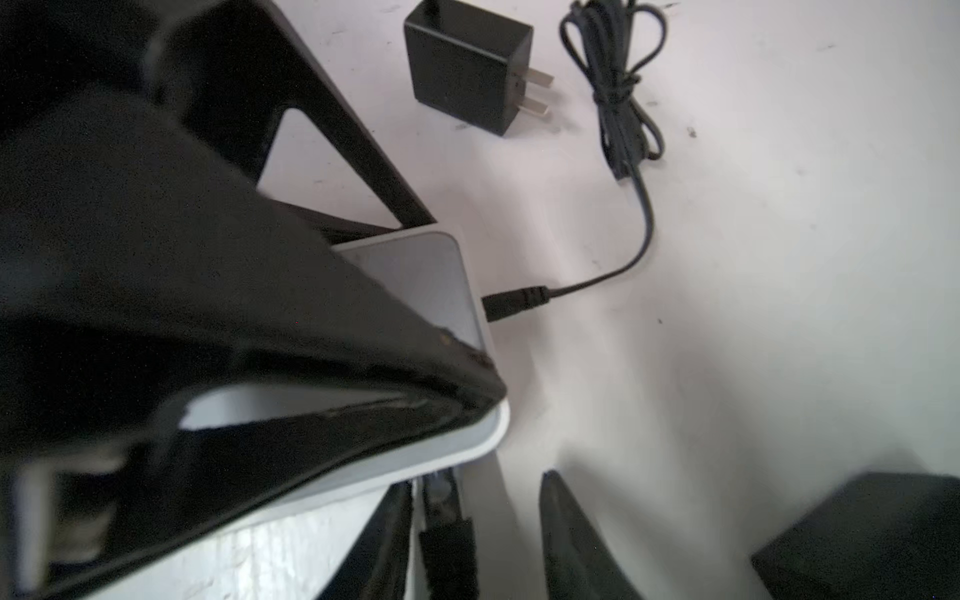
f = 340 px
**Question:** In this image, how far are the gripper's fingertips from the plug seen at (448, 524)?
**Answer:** ~0.014 m.

